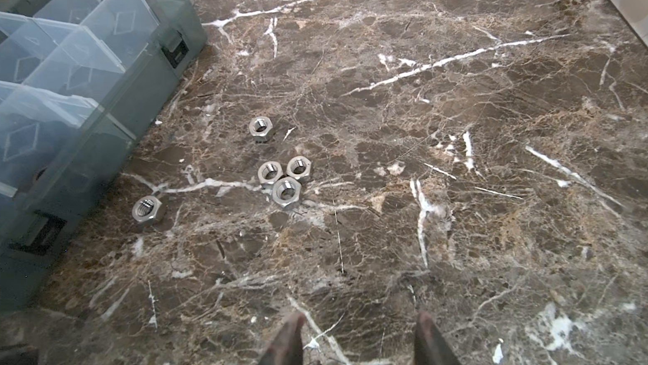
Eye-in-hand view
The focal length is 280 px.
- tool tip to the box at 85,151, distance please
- 261 mm
